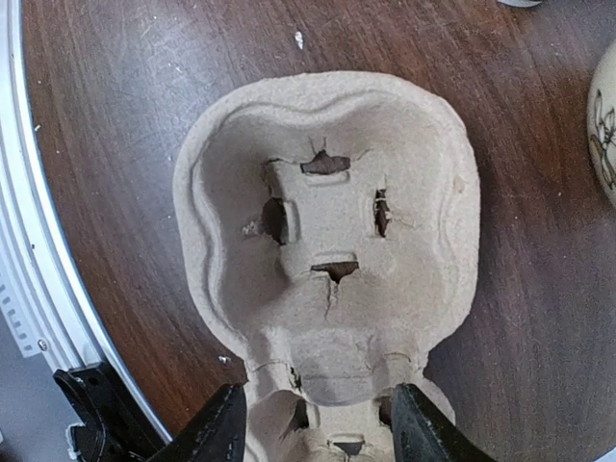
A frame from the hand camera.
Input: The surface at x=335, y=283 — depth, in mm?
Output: 143 mm
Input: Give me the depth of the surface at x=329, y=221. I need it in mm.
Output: 148 mm
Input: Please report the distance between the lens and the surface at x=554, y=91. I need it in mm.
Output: 125 mm
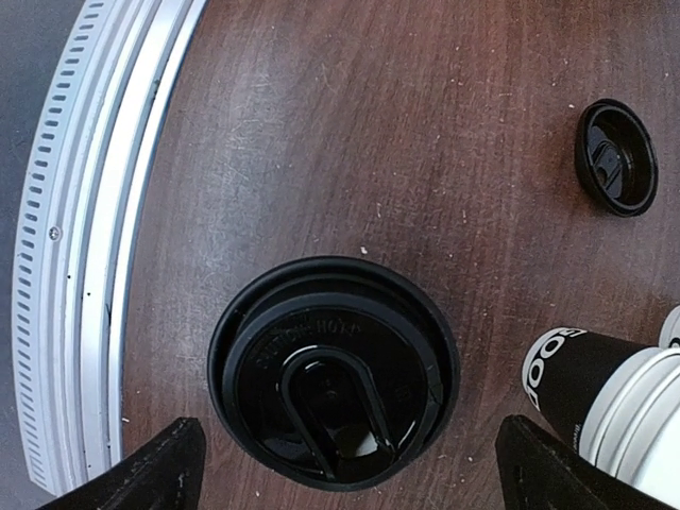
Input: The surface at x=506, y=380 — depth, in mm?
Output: 232 mm
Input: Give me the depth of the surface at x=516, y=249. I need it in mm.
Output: 227 mm
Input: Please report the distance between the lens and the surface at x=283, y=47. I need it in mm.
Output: 217 mm
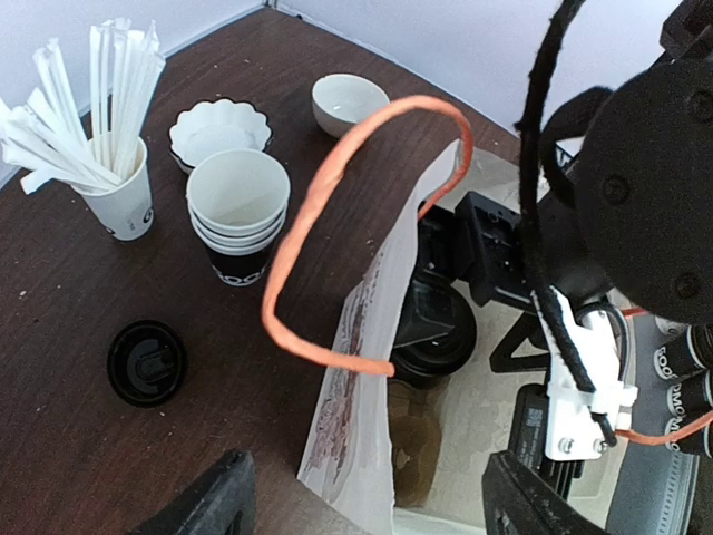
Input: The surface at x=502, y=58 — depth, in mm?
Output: 633 mm
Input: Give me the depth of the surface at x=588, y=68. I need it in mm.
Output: 555 mm
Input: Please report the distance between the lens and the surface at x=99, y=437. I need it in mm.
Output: 294 mm
